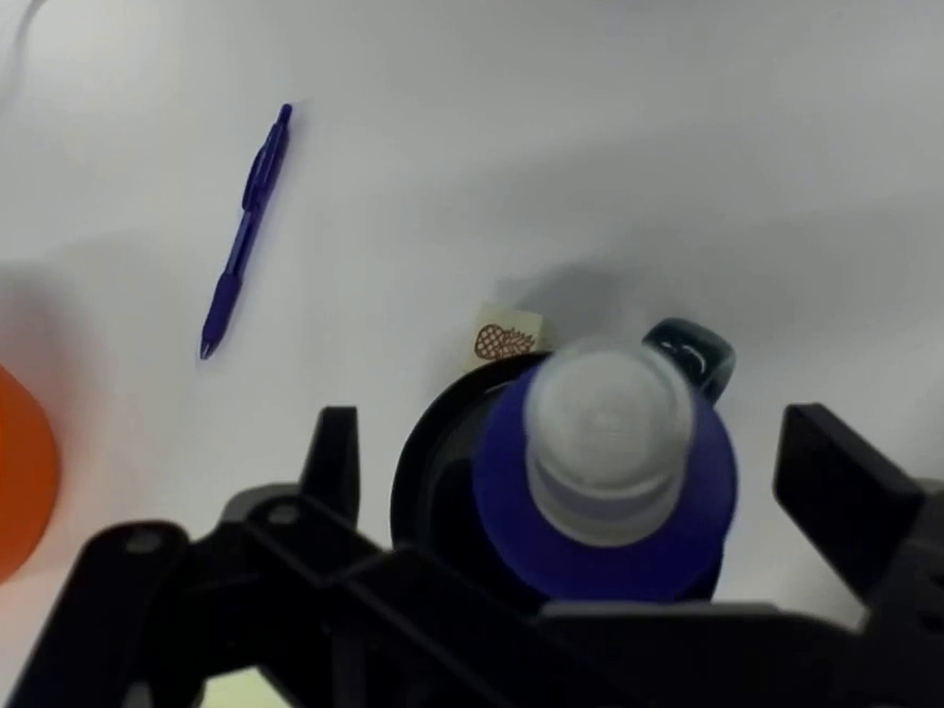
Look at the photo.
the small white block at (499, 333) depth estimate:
321 millimetres
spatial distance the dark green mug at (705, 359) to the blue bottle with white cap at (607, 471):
157 millimetres
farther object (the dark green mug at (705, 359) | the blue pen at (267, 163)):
the blue pen
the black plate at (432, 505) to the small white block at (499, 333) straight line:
91 millimetres
